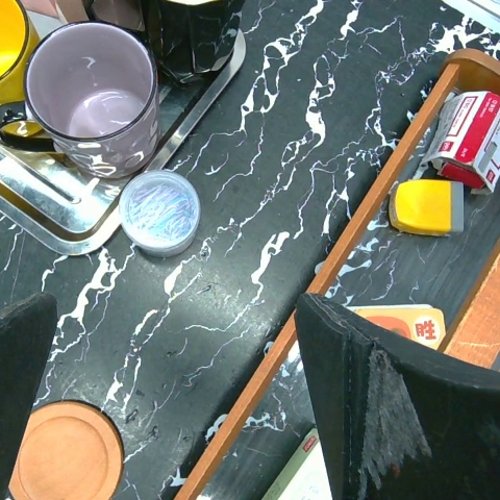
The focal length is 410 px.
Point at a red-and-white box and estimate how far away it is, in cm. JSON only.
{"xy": [480, 129], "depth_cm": 32.5}
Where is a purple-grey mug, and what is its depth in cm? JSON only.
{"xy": [91, 75], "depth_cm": 32.5}
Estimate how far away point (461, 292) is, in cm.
34.3
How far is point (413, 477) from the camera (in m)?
0.076
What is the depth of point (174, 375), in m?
0.332
